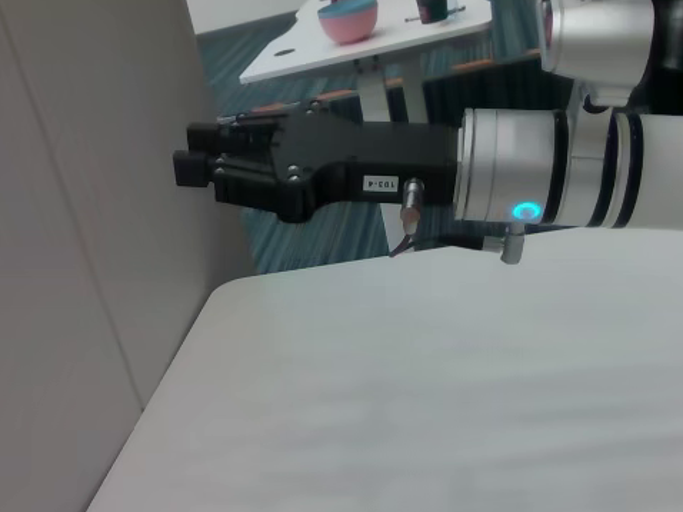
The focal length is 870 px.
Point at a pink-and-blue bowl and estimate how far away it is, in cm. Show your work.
Location: (346, 20)
Edge pixels: (321, 27), (376, 14)
Size in the image = √((376 − 321)² + (27 − 14)²) = 57 px
Real size ≈ 11.3 cm
Distance = focal length × real size / size in the image = 870 × 11.3 / 57 = 172.5 cm
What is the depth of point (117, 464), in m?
0.607
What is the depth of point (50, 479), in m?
0.538
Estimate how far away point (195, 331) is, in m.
0.763
